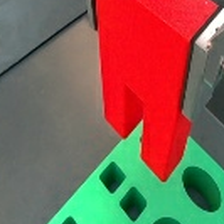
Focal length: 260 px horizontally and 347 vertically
**From the camera, how far is point [83, 66]? Roughly is fine.**
51 centimeters

**From the camera, how far is point [223, 197]? Roughly is fine.**
32 centimeters

**From the camera, how far is point [154, 101]? Roughly is fine.**
14 centimeters

**From the camera, how far is point [32, 96]? Roughly is fine.**
48 centimeters

**From the camera, how far is point [182, 42]? Roughly is fine.**
11 centimeters

